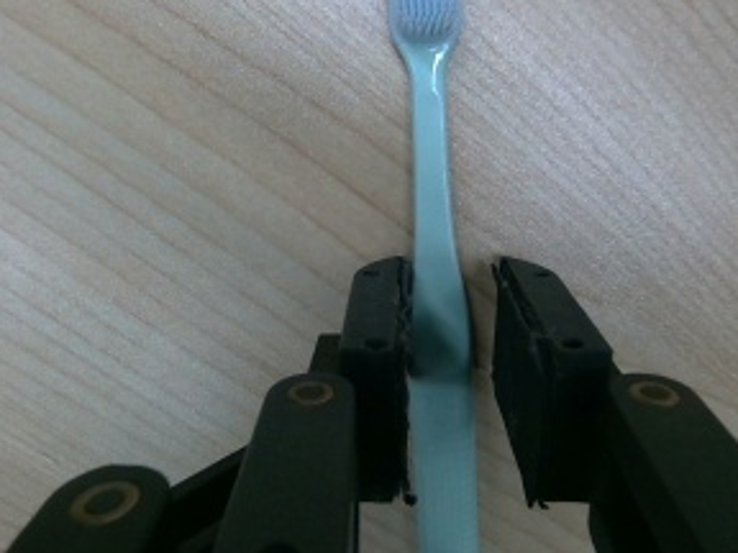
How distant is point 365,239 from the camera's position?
108 millimetres

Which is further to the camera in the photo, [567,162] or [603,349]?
[567,162]

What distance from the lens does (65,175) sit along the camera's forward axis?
0.11 meters

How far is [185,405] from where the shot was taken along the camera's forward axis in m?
0.12

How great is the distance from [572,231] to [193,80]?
0.250 feet

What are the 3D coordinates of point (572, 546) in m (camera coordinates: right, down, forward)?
(0.045, 0.059, 0.120)

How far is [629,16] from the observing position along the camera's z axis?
94 mm

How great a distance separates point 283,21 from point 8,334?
84 millimetres

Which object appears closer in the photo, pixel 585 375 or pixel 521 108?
pixel 585 375

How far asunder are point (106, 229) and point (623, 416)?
0.320 feet

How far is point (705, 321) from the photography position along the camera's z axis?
106mm

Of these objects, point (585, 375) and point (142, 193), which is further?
point (142, 193)

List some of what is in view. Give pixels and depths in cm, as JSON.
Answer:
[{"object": "pale green plastic toothbrush", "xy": [434, 236], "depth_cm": 10.1}, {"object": "light wooden table", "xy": [93, 193], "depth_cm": 11.0}]

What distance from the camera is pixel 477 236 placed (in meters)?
0.10

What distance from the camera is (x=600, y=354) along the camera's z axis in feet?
0.22

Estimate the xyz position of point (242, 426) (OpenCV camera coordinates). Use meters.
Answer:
(-0.026, 0.031, 0.119)

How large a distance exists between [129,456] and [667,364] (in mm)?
114

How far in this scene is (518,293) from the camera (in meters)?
0.08
